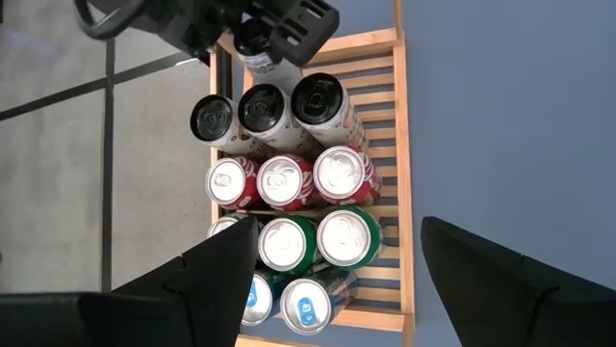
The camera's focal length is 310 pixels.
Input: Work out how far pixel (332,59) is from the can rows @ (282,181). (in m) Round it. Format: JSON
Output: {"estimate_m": 0.23}
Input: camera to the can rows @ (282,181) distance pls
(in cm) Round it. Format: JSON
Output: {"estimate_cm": 34}
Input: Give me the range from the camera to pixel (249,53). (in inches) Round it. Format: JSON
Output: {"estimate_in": 12}
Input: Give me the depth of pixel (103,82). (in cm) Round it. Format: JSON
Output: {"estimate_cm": 169}
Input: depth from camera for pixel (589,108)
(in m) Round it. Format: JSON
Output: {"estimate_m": 0.36}
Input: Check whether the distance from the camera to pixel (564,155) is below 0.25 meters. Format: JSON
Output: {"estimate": false}
